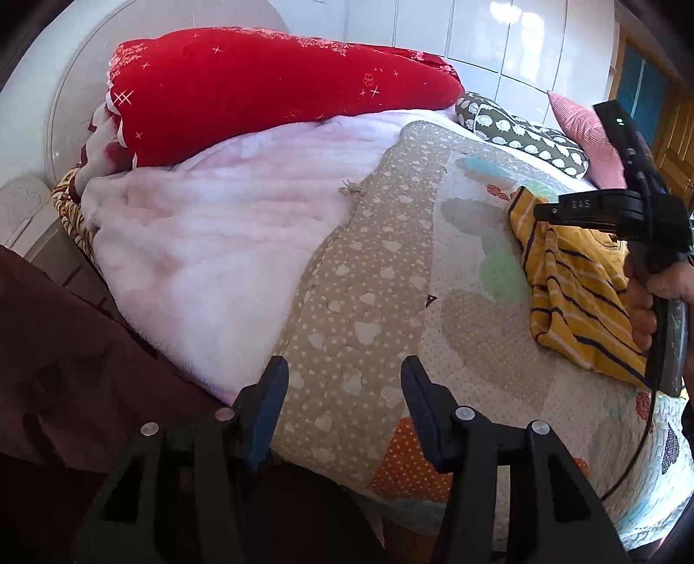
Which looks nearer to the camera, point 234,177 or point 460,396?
point 460,396

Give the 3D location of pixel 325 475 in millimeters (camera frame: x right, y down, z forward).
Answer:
(-13, 128, 155)

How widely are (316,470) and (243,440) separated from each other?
0.125m

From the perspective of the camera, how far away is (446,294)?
210mm

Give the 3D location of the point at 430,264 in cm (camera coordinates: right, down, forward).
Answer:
(7.8, -2.4, 23.3)

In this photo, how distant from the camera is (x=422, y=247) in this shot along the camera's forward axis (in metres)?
0.249

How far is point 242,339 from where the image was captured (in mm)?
182

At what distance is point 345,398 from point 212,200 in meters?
0.270

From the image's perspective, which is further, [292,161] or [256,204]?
[292,161]

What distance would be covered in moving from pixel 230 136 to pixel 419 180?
13.94 inches

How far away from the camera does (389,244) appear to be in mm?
245

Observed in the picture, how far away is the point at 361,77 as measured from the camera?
43.5 cm

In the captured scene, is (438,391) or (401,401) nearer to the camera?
(438,391)

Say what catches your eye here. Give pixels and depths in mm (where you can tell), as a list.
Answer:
- dark red cloth (65,356)
- pink fleece blanket (208,243): 232 mm
- sweater (577,300)

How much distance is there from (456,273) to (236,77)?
0.464 m

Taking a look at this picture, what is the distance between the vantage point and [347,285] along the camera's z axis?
0.685 feet

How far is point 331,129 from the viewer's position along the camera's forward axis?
484 mm

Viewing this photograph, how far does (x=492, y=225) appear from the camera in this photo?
292mm
